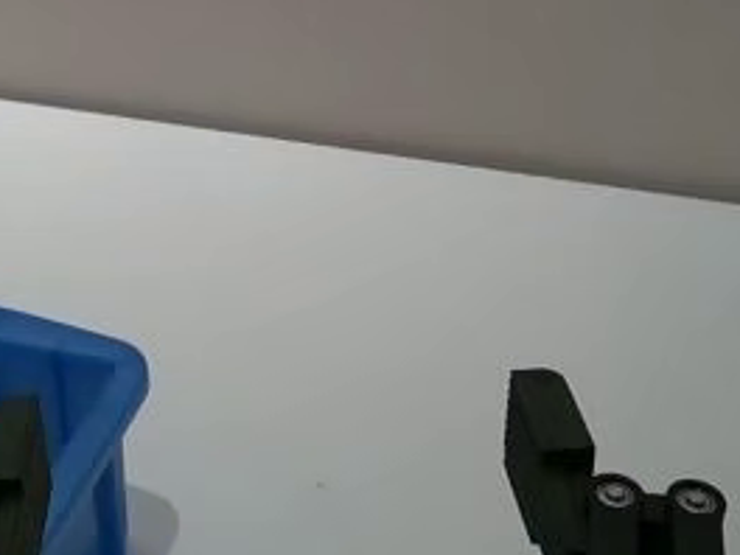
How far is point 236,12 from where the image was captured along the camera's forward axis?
20.91 inches

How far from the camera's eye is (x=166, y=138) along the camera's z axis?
551mm

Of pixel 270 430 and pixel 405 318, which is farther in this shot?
pixel 405 318

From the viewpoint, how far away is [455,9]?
0.513 m

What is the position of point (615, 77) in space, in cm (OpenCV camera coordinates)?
(11.3, -9.4, 52.1)

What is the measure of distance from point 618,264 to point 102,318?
0.725 ft

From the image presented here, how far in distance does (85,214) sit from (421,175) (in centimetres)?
16.1

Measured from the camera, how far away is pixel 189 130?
1.828 feet

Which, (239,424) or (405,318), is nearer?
(239,424)

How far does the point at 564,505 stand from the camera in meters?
0.162

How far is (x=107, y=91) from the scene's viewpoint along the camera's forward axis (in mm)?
571

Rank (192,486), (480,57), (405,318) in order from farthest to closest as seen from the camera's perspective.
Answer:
(480,57) > (405,318) > (192,486)

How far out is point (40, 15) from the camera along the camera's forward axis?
550 mm

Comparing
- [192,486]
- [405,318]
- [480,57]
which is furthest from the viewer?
[480,57]

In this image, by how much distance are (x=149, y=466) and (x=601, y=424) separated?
0.163 meters

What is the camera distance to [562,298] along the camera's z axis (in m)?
0.475

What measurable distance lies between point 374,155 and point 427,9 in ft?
0.257

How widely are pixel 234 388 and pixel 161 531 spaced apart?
70 millimetres

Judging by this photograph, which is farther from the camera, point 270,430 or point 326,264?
point 326,264

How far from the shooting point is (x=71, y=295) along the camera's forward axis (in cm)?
45.8

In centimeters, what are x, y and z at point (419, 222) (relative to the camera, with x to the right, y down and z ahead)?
(2.1, -2.6, 50.8)

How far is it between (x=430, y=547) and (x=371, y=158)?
0.227 metres

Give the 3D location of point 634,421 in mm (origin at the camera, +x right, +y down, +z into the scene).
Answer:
(95, 51, 424)
